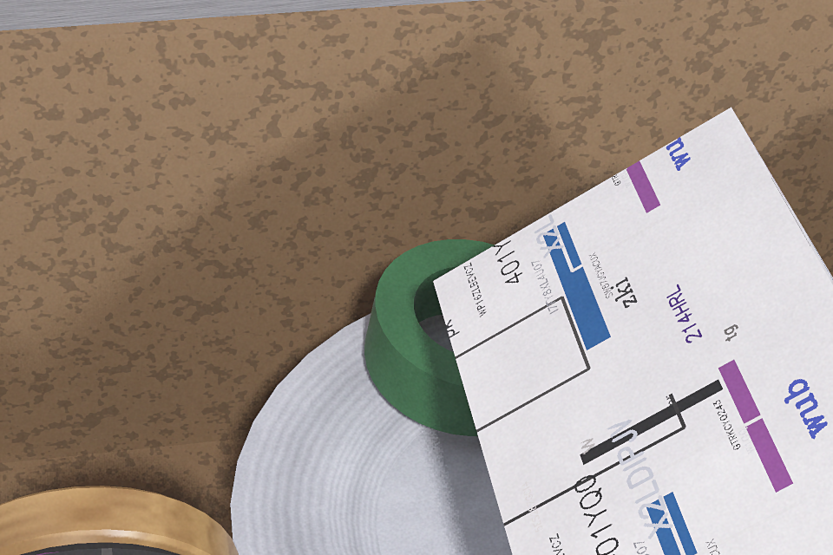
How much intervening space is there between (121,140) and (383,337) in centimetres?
9.5

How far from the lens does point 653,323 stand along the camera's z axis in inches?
13.31

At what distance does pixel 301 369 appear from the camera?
443mm

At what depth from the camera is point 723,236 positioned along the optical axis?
343 mm

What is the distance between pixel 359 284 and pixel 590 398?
0.612 ft

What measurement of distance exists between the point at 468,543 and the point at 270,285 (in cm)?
12.7

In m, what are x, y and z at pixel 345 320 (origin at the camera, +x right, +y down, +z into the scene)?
(-0.022, 0.013, 0.523)

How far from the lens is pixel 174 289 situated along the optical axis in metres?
0.50

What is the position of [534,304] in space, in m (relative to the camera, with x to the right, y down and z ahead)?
(0.025, 0.006, 0.360)

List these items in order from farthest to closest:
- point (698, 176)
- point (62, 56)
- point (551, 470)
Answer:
point (62, 56), point (698, 176), point (551, 470)

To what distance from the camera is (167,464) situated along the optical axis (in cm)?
54.5

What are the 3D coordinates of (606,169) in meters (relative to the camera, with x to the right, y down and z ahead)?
(0.056, -0.032, 0.496)

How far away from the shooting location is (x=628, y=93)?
476 millimetres

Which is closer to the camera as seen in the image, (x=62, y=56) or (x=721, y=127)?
(x=721, y=127)

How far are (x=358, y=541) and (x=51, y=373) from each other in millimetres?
149

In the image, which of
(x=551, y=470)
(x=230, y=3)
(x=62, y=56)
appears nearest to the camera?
(x=551, y=470)

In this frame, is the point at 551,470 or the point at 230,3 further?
the point at 230,3

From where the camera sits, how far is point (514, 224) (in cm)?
50.6

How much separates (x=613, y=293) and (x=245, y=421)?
226 millimetres

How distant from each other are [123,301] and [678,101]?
17.4 centimetres

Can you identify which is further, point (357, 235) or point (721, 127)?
point (357, 235)

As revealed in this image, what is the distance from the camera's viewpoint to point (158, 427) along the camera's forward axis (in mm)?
543

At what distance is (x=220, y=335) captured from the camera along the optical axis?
0.52 meters
